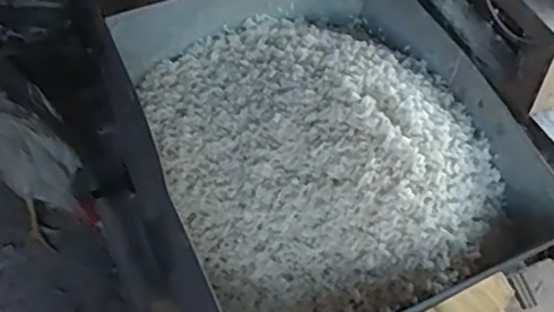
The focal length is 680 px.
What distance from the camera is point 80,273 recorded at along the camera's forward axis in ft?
5.390

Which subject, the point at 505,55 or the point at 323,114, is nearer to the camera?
the point at 323,114

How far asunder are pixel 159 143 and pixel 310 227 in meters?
0.122

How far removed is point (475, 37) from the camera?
4.793ft

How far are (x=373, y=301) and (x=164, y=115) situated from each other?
0.633ft

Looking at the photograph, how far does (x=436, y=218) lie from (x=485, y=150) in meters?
0.069

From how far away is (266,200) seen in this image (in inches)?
17.16

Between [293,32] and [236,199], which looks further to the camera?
[293,32]

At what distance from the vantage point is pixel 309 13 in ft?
1.782

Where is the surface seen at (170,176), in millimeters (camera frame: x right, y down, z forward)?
(-70, 14, 454)

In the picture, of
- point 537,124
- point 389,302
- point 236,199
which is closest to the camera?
point 389,302

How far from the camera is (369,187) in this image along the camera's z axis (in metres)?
0.416

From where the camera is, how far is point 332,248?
415mm

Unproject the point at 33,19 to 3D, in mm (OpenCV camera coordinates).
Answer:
(-630, -353, 1809)

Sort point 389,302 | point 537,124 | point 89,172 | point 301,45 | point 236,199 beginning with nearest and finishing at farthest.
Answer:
point 389,302, point 236,199, point 301,45, point 537,124, point 89,172

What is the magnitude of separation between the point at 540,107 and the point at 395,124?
99.9cm

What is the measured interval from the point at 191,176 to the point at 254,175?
0.044 m

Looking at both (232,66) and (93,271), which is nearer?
(232,66)

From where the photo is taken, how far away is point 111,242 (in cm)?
161.6

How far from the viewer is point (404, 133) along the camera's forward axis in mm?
425

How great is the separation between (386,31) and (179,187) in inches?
8.23

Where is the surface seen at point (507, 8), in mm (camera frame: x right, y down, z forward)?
(414, -266, 1216)

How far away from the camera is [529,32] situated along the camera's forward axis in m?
1.185
